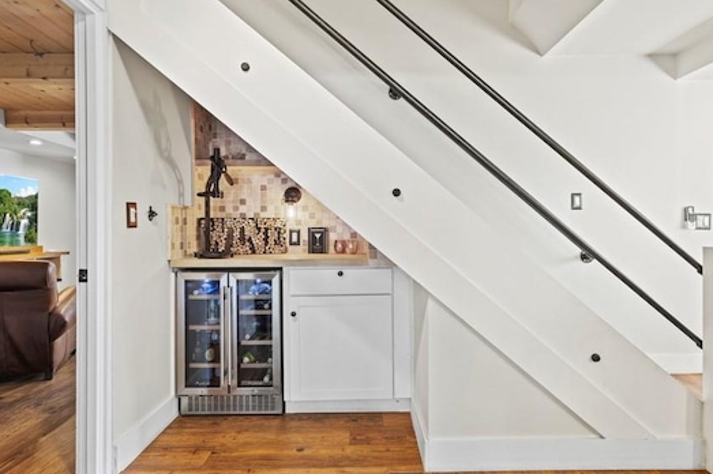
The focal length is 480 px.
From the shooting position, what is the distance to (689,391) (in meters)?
2.31

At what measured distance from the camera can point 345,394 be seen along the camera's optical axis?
3038 mm

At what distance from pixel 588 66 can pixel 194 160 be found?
9.65ft

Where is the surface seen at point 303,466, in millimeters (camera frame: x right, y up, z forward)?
(-259, -1126, 2363)

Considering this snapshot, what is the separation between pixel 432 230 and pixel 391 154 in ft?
1.37

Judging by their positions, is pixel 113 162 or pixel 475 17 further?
pixel 475 17

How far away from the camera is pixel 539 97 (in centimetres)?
351

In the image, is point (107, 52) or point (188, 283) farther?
point (188, 283)

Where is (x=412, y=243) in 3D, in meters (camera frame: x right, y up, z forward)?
(0.27, -0.03, 2.32)

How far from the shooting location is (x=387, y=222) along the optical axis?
232cm

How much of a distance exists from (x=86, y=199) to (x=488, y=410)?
2.14 m

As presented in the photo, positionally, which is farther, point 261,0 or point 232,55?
point 261,0

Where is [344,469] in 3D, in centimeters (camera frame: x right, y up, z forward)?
(-6, -112, 233)

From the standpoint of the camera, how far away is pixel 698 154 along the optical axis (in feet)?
11.9

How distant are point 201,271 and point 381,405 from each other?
4.68 feet

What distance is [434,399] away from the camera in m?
2.33

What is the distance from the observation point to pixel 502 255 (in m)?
2.31

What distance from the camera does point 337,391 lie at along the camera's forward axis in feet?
9.96

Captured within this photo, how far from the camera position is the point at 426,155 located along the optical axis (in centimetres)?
348

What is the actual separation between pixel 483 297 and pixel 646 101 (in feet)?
7.86

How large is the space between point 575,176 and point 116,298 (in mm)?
3098
